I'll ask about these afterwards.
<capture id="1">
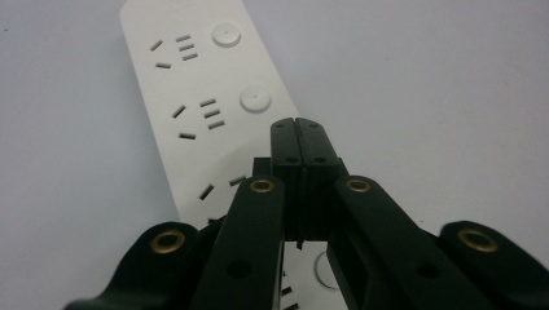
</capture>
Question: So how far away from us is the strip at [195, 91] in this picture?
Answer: 141 mm

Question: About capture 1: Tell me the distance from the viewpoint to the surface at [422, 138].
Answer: 170 mm

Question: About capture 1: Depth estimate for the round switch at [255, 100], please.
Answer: 139 mm

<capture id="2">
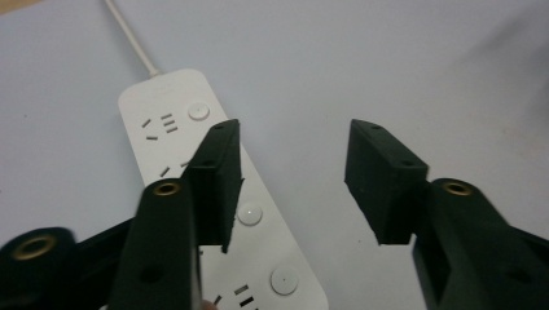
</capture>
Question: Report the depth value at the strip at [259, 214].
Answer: 170 mm

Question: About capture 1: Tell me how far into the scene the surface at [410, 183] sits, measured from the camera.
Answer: 159 mm

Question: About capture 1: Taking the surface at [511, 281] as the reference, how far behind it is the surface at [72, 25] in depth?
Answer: 139 mm

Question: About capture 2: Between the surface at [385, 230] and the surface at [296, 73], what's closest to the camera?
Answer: The surface at [385, 230]

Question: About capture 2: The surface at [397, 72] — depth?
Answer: 276 mm

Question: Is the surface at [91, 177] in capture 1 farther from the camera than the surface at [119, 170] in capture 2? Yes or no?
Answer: No

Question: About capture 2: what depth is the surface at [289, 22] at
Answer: 307 mm

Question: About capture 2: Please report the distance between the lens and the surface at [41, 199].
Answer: 201 mm

